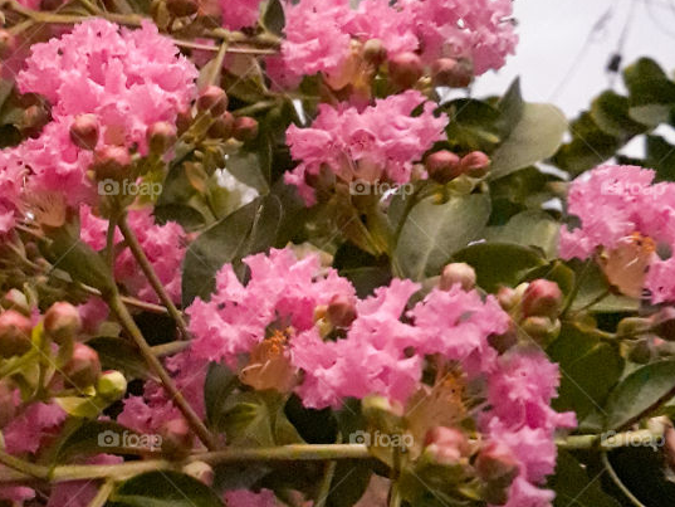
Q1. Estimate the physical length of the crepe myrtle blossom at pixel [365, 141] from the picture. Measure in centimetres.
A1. ~3 cm.

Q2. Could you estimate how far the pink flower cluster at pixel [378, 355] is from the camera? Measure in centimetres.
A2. ~27 cm.

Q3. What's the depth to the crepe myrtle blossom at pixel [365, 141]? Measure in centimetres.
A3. ~31 cm.

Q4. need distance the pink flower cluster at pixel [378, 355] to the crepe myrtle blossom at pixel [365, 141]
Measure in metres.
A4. ~0.05 m.

